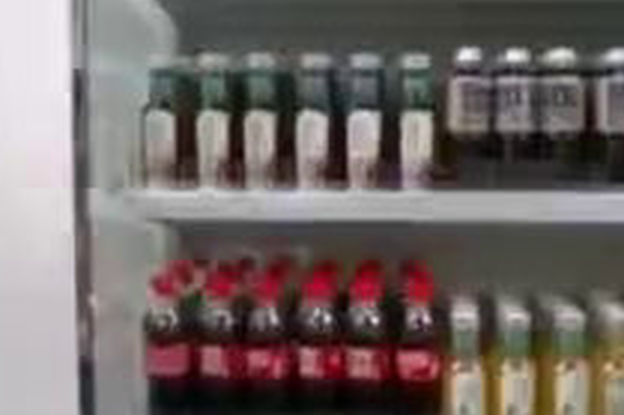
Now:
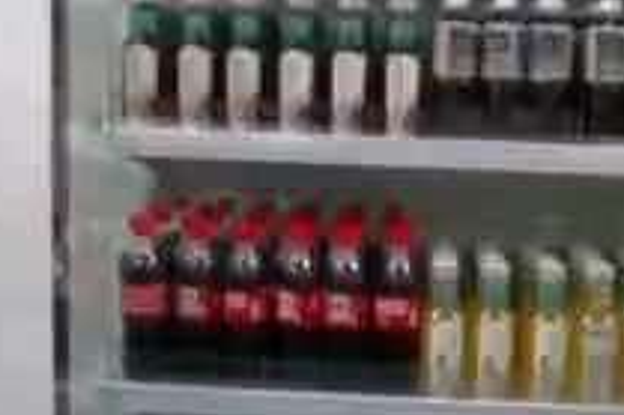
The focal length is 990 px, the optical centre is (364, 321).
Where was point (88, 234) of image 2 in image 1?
[111, 296]
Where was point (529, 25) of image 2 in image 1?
[540, 77]
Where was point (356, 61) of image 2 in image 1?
[371, 118]
